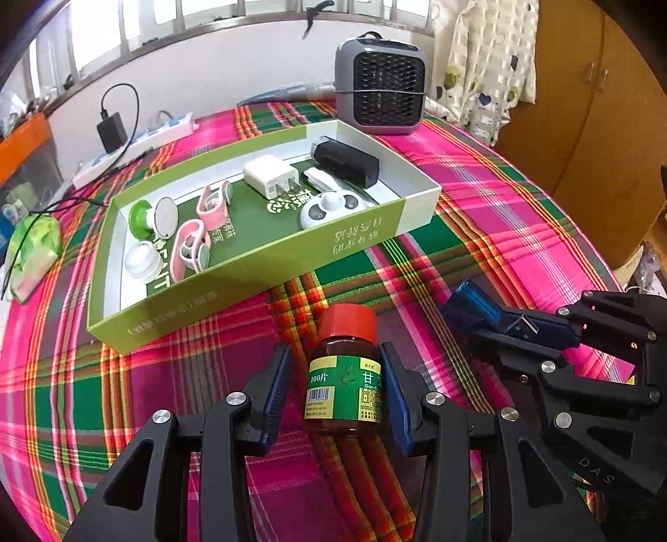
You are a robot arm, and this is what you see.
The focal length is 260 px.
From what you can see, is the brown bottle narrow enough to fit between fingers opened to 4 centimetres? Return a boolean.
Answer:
true
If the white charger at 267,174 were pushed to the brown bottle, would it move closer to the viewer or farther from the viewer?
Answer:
closer
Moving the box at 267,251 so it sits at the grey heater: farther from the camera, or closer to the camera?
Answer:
farther
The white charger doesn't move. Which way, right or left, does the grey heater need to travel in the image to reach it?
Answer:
left
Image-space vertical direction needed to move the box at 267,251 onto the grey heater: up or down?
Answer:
up
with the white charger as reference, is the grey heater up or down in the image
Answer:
up
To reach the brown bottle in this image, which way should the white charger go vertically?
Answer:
down
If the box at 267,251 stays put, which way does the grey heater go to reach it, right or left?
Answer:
left
